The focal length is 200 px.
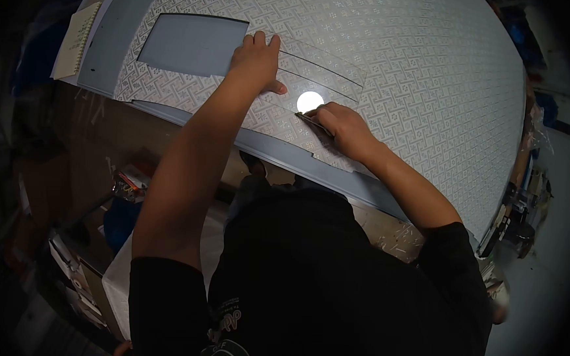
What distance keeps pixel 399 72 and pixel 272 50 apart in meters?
0.32

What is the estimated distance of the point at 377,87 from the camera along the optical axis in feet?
1.31

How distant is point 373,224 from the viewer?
62.78 inches

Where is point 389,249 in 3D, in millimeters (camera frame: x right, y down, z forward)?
(983, 661, 1620)

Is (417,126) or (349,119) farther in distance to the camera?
(417,126)

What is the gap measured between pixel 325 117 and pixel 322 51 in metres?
0.18

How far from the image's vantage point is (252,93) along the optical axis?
260mm

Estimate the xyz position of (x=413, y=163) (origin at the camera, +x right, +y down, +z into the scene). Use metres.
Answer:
(0.344, -0.041, 0.460)

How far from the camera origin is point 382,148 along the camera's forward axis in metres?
0.35

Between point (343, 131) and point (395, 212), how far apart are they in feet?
1.04

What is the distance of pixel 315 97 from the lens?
156.9cm

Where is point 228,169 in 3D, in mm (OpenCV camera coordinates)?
(-418, -63, 1456)

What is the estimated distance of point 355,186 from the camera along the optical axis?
47.7 centimetres

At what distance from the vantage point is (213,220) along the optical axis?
1.20 m

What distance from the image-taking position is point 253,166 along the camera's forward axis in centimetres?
130.8

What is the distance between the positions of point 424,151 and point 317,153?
1.010 ft

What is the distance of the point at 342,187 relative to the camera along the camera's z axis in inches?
18.76

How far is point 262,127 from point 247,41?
18.4cm

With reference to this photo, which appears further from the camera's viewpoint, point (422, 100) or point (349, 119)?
point (422, 100)

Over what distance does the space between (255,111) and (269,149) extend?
9.1 cm
